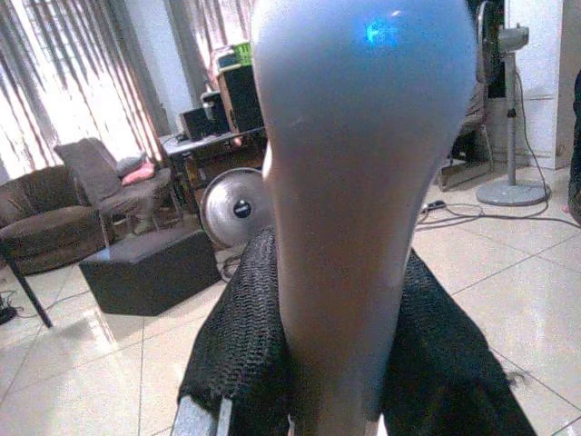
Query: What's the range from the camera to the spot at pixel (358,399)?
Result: Close to 2.6 in.
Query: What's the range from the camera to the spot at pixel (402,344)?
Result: Close to 2.5 in.
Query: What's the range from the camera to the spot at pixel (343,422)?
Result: Close to 2.7 in.
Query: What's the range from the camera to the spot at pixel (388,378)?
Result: Close to 2.6 in.
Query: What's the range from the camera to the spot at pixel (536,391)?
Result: Close to 37.8 in.
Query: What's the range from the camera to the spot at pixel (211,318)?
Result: Close to 2.7 in.
